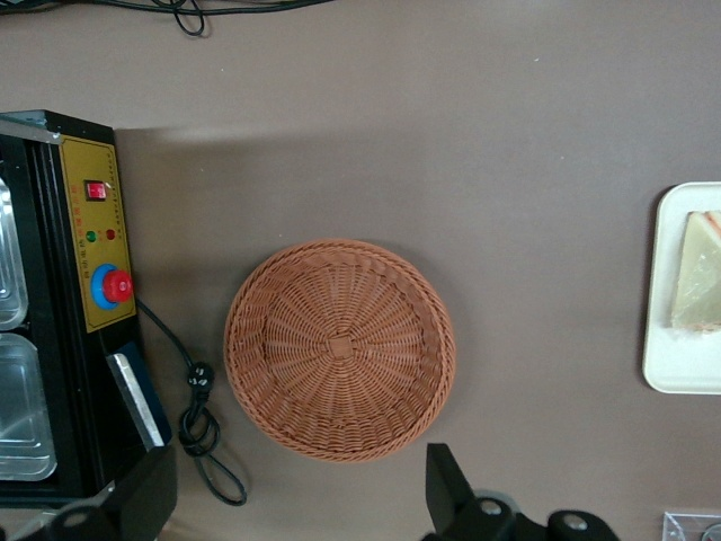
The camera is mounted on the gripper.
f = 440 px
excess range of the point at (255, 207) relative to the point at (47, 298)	104 millimeters
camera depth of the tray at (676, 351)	556 millimeters
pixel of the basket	(339, 351)
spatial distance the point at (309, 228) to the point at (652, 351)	474 millimeters
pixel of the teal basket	no teal basket in this image
